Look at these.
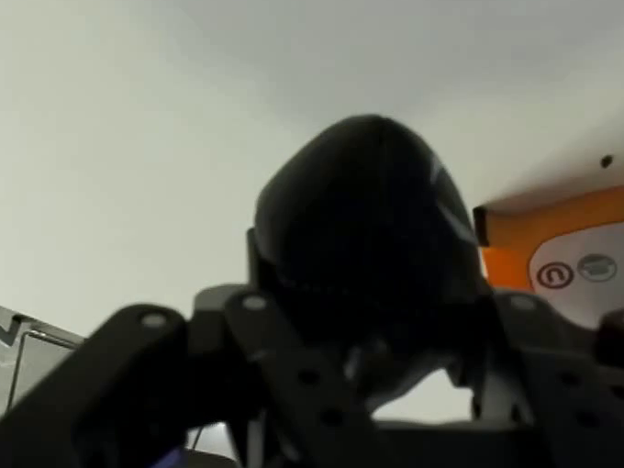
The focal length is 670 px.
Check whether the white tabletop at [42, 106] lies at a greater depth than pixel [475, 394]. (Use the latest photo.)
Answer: Yes.
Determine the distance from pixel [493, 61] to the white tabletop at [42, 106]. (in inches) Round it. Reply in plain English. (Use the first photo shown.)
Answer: Around 6 inches.
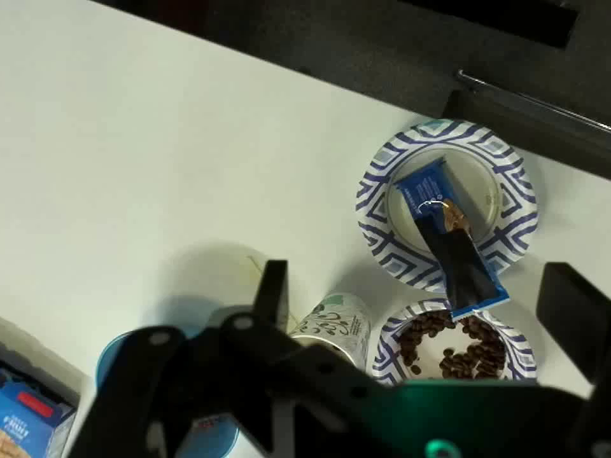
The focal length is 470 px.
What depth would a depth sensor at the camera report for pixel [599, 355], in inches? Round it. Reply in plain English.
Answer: Maybe 5 inches.
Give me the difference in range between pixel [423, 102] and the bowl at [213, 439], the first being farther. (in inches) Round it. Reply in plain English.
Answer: Around 25 inches deeper.
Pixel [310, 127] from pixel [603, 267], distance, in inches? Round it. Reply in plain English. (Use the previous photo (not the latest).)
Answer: ~4 inches
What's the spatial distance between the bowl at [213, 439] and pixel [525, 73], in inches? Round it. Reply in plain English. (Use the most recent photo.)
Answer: Looks like 40 inches.
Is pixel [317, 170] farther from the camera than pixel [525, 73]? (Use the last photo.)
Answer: No.
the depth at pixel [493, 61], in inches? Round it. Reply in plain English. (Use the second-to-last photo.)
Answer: Estimated at 8 inches.
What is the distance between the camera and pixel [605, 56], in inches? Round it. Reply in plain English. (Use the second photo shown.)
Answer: I'd say 40 inches.
